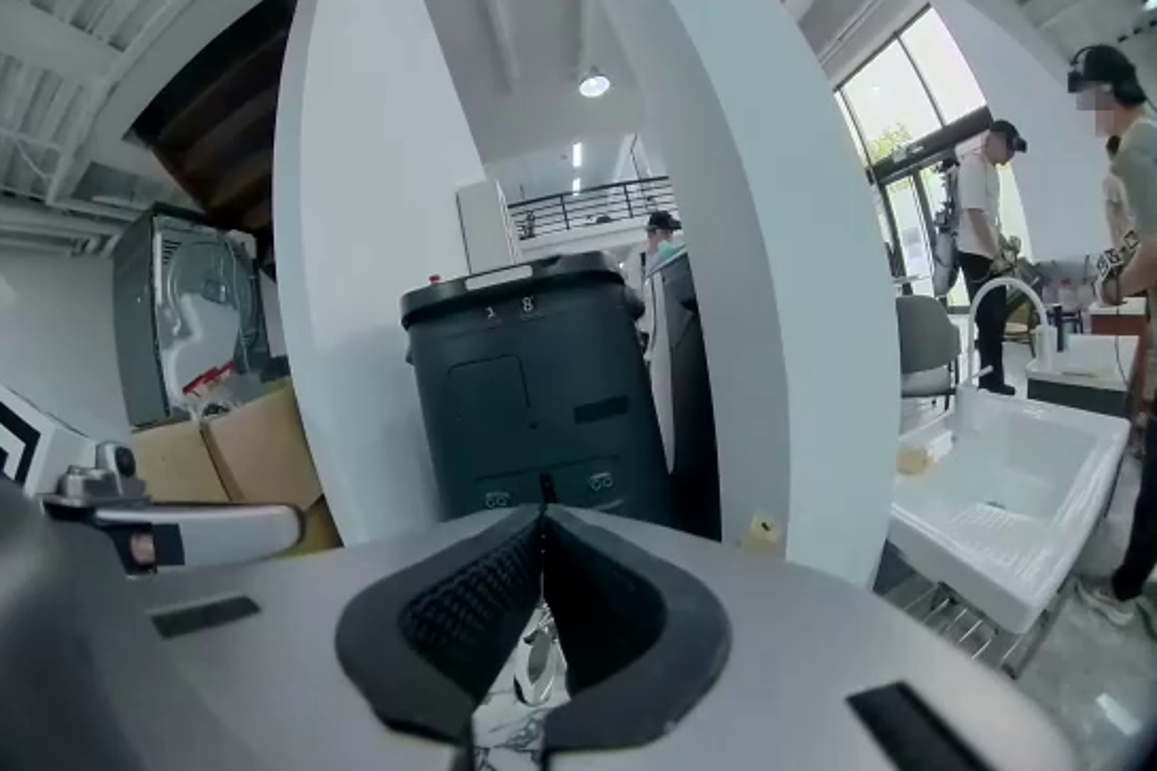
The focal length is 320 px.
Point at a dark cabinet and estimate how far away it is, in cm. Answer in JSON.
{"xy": [527, 387], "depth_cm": 64.8}
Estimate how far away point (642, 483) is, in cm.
66.4
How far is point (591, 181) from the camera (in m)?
6.007
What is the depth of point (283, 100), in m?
0.570
